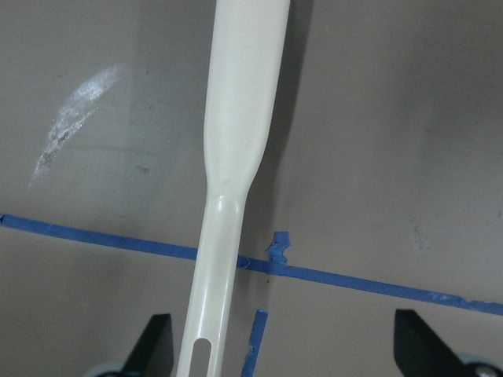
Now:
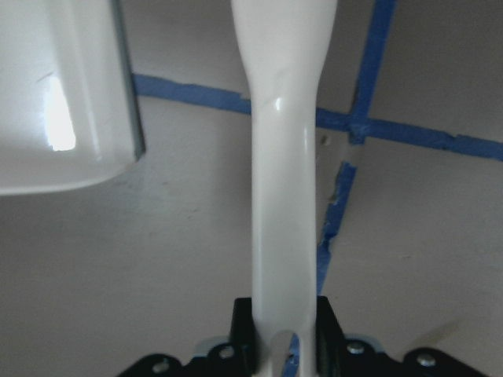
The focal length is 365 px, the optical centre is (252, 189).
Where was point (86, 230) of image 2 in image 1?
out of view
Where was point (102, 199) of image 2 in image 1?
out of view
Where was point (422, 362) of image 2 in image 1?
on the gripper
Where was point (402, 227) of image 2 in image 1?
out of view
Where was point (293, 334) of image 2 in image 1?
out of view
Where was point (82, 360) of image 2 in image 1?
out of view
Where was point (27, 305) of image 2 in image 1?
out of view
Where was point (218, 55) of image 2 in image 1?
out of view
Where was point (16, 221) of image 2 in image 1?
out of view
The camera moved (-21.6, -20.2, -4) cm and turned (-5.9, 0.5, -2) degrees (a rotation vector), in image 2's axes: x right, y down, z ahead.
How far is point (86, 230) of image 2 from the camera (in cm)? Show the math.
In image 1: out of view, so can't triangulate
Estimated depth ≈ 21.4 cm
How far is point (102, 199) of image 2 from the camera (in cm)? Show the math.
In image 1: out of view, so can't triangulate
Estimated depth ≈ 20.8 cm
